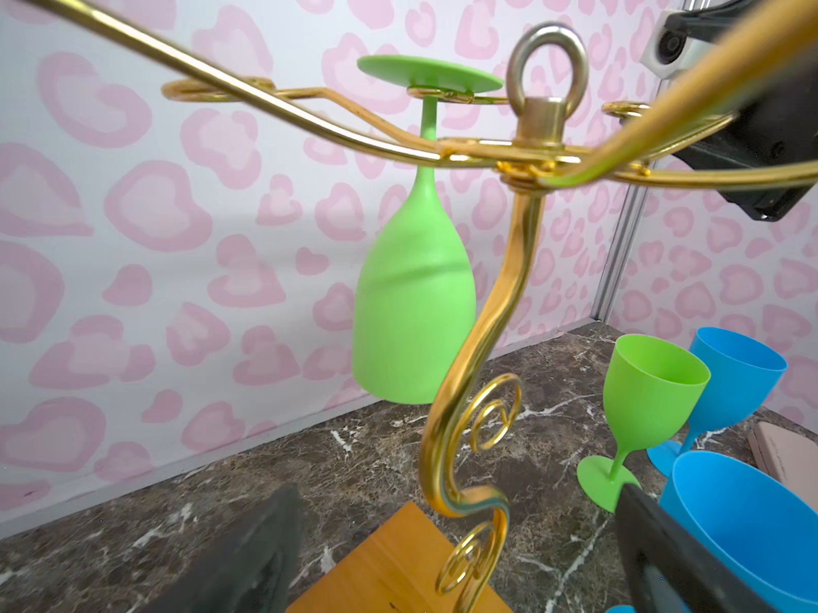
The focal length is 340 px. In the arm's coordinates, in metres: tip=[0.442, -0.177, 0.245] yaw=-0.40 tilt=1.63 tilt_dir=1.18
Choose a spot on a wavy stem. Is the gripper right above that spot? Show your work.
Wavy stem: at (472, 371)
Where the gripper would land: below the image
Offset right in the image ≈ 0.002 m
Offset up in the image ≈ 0.025 m
Image right, in the arm's axes = (cos(yaw), sin(yaw)) = (cos(-0.40), sin(-0.40)) = (0.921, -0.389)
Image up, in the arm's axes = (-sin(yaw), cos(yaw)) = (0.389, 0.921)
Move = offset right · image right + offset up · image up = 0.002 · (0.921, -0.389) + 0.025 · (0.389, 0.921) = (0.012, 0.022) m
Target = tip + move = (0.442, -0.177) + (0.012, 0.022) = (0.454, -0.155) m
Distance to move = √(0.012² + 0.022²) = 0.025 m
Lined up (within 0.02 m)? 0.025 ≥ 0.02, so no
